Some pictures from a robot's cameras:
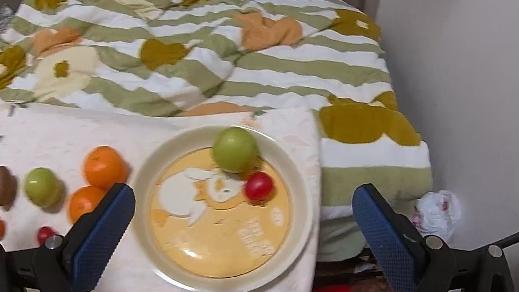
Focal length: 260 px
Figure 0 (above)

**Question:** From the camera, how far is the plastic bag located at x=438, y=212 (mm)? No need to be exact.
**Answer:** 492mm

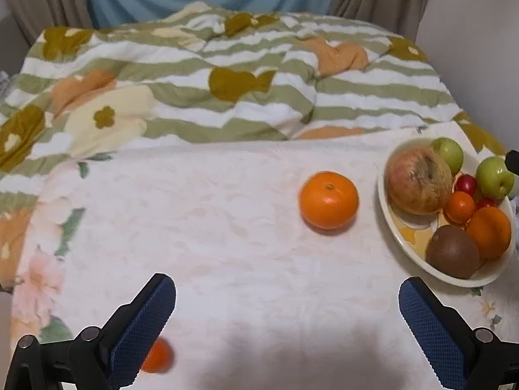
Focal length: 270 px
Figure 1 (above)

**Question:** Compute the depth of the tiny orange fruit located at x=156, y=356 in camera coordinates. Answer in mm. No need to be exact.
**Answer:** 174mm

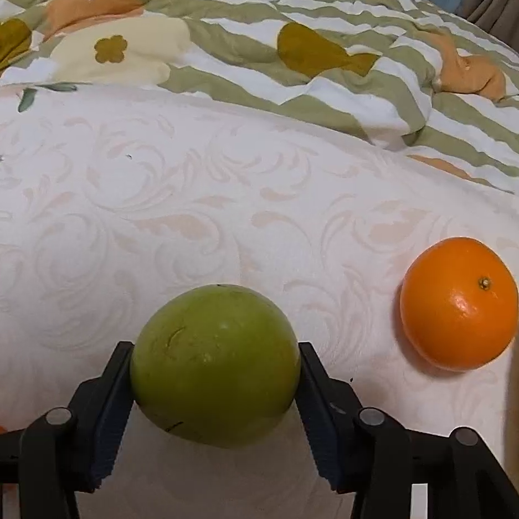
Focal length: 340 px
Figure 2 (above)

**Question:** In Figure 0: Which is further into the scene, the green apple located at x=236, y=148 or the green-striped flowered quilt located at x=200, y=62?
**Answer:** The green-striped flowered quilt

